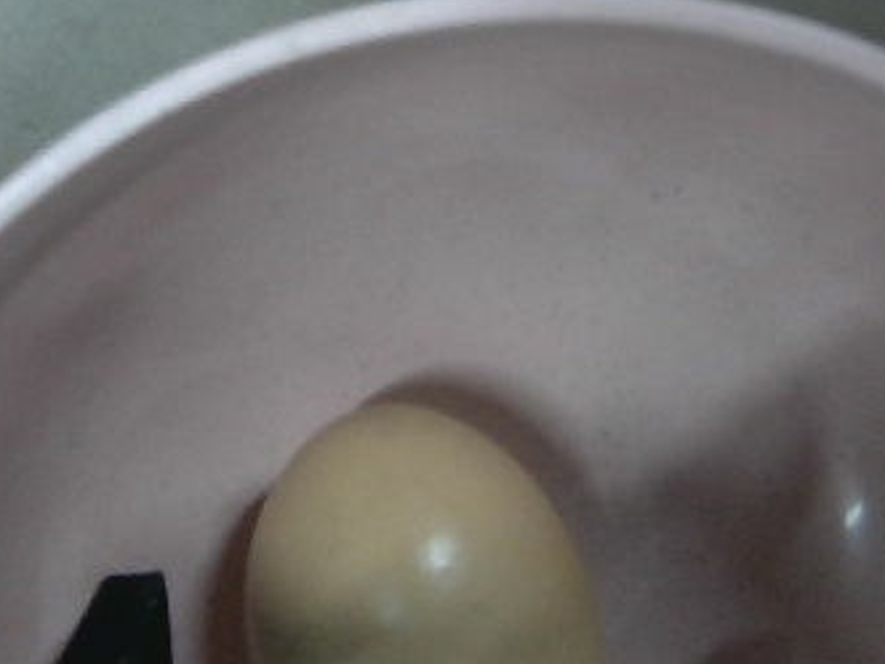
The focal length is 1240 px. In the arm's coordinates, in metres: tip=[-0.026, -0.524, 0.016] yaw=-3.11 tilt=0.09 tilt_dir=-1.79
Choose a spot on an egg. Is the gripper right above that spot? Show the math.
Egg: at (422, 606)
Where the gripper would land: (537, 602)
Offset right in the image ≈ -0.015 m
Offset up in the image ≈ 0.005 m
Image right, in the arm's axes = (cos(yaw), sin(yaw)) = (cos(-3.11), sin(-3.11)) = (-1.000, -0.032)
Image up, in the arm's axes = (-sin(yaw), cos(yaw)) = (0.032, -1.000)
Move = offset right × image right + offset up × image up = -0.015 × (-1.000, -0.032) + 0.005 × (0.032, -1.000) = (0.015, -0.005) m
New position = tip + move = (-0.026, -0.524) + (0.015, -0.005) = (-0.011, -0.529) m
Distance to move = √(0.015² + (-0.005)²) = 0.016 m
Lined up (within 0.02 m)? 0.016 < 0.02, so yes
